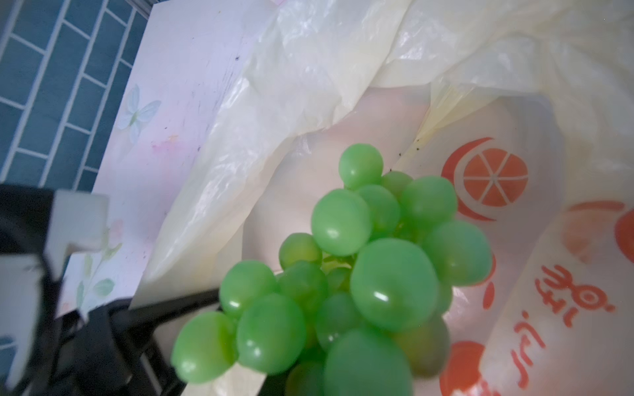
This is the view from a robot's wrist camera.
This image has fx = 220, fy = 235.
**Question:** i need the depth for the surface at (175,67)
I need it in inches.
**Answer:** 15.1

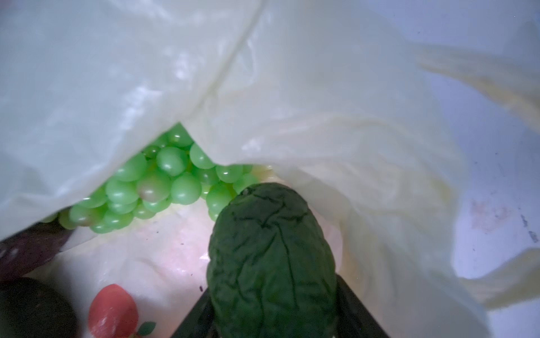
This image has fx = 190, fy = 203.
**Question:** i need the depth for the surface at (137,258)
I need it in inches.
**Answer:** 6.4

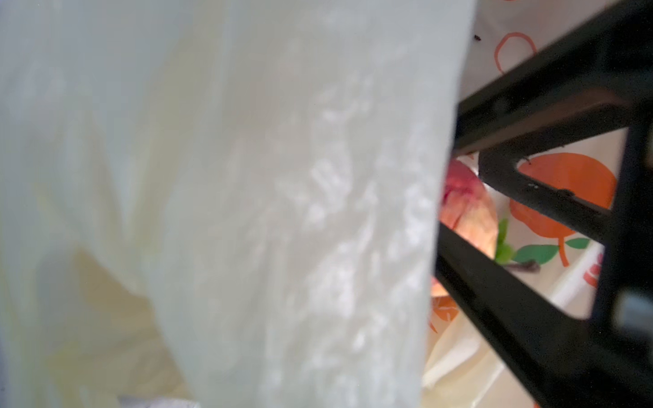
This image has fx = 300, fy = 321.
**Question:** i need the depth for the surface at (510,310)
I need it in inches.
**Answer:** 2.7

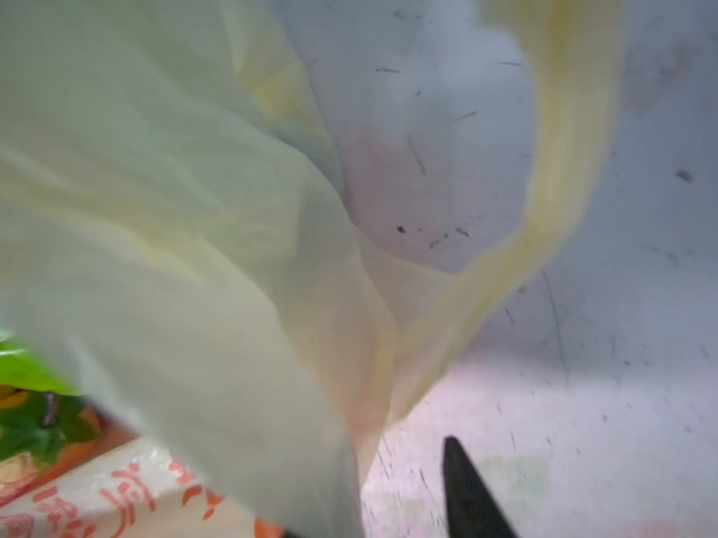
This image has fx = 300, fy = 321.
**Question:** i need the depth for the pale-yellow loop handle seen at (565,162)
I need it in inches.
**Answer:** 4.4

